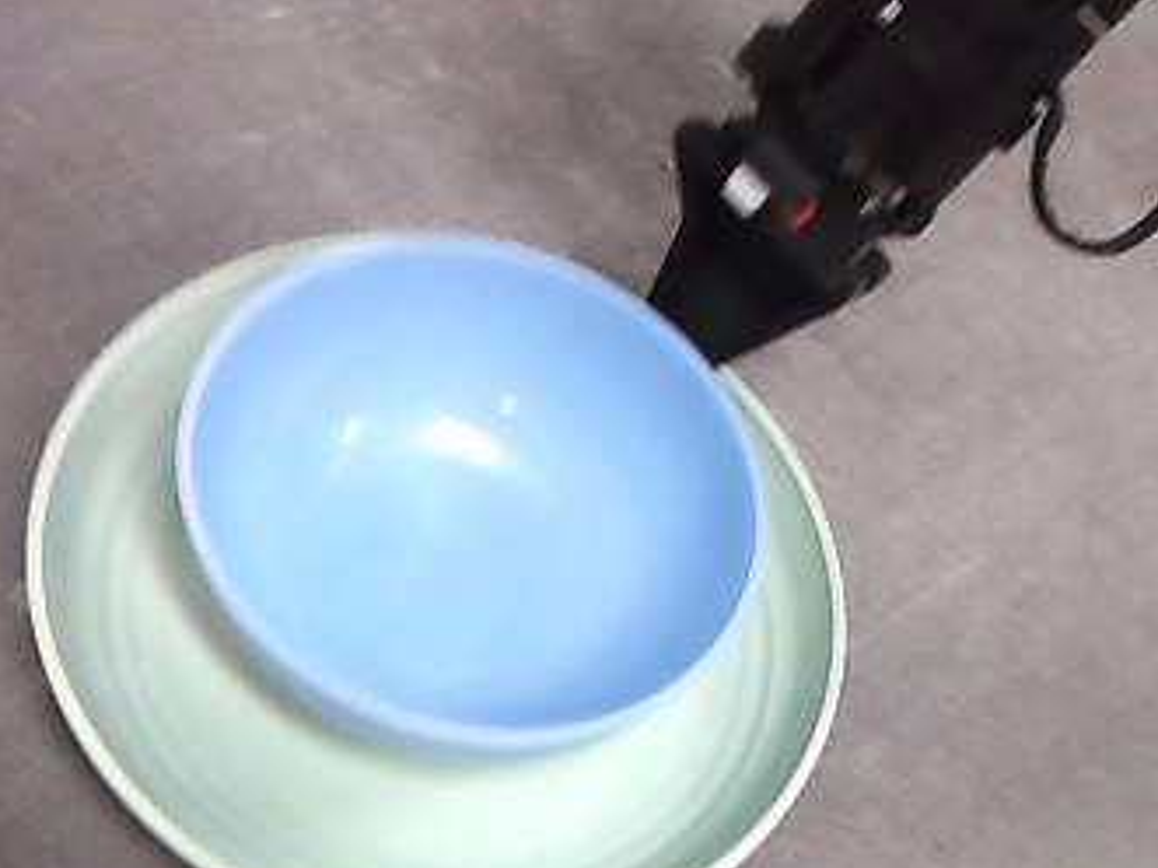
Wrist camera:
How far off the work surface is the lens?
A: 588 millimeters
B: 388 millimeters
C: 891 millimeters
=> B
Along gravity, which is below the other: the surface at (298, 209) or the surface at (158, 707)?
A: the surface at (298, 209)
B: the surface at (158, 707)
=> A
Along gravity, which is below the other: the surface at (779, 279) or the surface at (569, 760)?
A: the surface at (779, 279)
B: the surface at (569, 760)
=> B
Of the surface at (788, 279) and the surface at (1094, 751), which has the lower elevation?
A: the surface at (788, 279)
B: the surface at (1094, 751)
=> B
